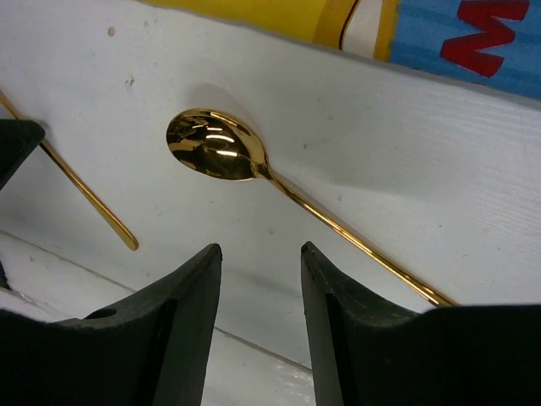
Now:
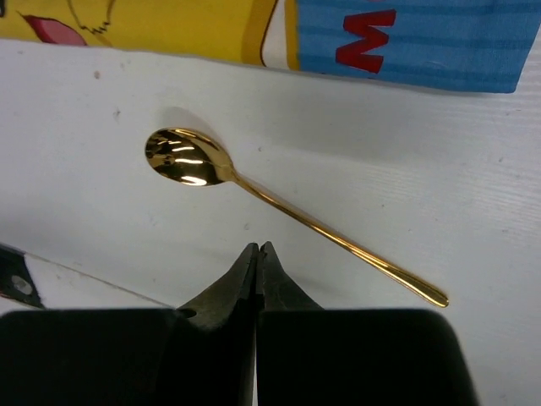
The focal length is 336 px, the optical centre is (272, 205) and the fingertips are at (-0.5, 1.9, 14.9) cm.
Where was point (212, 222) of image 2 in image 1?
[231, 221]
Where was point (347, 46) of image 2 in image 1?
[459, 40]
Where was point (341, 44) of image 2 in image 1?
[452, 35]
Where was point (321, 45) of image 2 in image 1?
[425, 33]
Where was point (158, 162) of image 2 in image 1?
[184, 148]
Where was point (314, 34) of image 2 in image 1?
[419, 18]
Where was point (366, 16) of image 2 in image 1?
[489, 5]
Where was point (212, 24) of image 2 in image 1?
out of view
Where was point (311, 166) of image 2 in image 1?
[364, 172]
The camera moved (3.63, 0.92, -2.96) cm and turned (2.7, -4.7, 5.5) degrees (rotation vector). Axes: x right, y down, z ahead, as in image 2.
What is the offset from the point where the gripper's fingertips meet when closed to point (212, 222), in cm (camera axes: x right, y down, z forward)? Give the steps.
Same point in image 1: (231, 221)
Lens distortion: small
Corrected for the turn = (231, 221) rotated by (-2.7, 4.7, -5.5) degrees = (261, 239)
Parallax in x = 261 - 212 = 49 px
Pixels from centre = 261 - 272 = -11 px
Depth = (focal length * move right - pixels from centre * move ahead) / parallax = (336 * 3.63 - (-11) * (-2.96)) / 49 = (1219.68 - 32.56) / 49 = 1187.12 / 49 = 24.2 cm
Right of the camera = (x - centre x) * depth / focal length = (212 - 272) * 24.2 / 336 = -4.3 cm
Down from the camera = (y - centre y) * depth / focal length = (222 - 205) * 24.2 / 336 = 1.2 cm
From the fingertips = (right, down, depth) - fingertips = (-4.3, 1.2, 24.2) - (-0.5, 1.9, 14.9) = (-3.8, -0.7, 9.3) cm
Between the fingers? no
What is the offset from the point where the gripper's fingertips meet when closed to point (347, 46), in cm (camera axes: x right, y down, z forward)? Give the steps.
Same point in image 1: (459, 40)
Lens distortion: small
Corrected for the turn = (459, 40) rotated by (-2.7, 4.7, -5.5) degrees = (475, 33)
Parallax in x = 475 - 347 = 128 px
Pixels from centre = 475 - 272 = 203 px
Depth = (focal length * move right - pixels from centre * move ahead) / parallax = (336 * 3.63 - 203 * (-2.96)) / 128 = (1219.68 - (-600.88)) / 128 = 1820.56 / 128 = 14.2 cm
Right of the camera = (x - centre x) * depth / focal length = (347 - 272) * 14.2 / 336 = 3.2 cm
Down from the camera = (y - centre y) * depth / focal length = (46 - 205) * 14.2 / 336 = -6.7 cm
From the fingertips = (right, down, depth) - fingertips = (3.2, -6.7, 14.2) - (-0.5, 1.9, 14.9) = (3.7, -8.6, -0.7) cm
Between the fingers? no
